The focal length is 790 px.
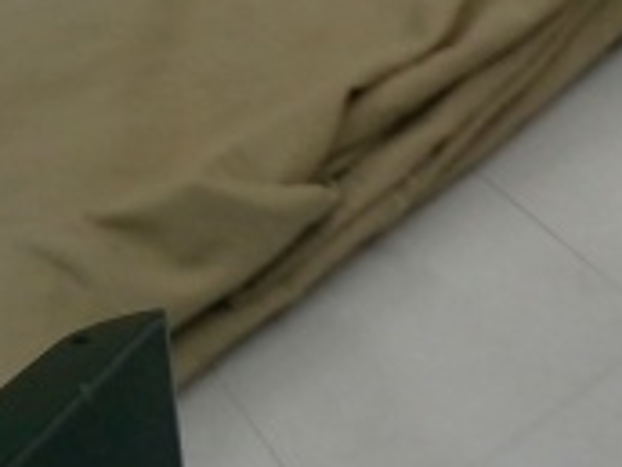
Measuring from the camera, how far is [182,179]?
18.0 cm

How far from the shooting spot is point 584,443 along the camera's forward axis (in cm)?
16.4

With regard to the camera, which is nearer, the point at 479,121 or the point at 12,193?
the point at 12,193

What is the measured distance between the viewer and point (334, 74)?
21.3cm

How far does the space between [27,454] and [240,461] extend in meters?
0.113

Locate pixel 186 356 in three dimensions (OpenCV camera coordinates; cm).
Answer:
(-2.8, 2.9, 18.9)

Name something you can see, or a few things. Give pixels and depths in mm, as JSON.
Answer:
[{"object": "tan garment", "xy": [291, 124], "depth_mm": 194}]

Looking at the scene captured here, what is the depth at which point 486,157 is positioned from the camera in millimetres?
231

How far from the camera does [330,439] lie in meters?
0.177

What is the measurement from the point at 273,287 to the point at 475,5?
0.095m

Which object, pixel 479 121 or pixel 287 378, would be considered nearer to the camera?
pixel 287 378

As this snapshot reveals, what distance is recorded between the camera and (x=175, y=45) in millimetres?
237

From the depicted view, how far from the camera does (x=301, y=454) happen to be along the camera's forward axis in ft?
0.576

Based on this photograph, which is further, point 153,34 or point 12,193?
point 153,34

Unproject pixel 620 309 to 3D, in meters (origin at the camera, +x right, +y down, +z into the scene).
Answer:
(0.077, 0.019, 0.187)

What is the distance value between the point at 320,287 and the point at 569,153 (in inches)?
3.38

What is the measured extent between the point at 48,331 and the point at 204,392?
43 mm

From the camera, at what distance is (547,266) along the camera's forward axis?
20.0 cm
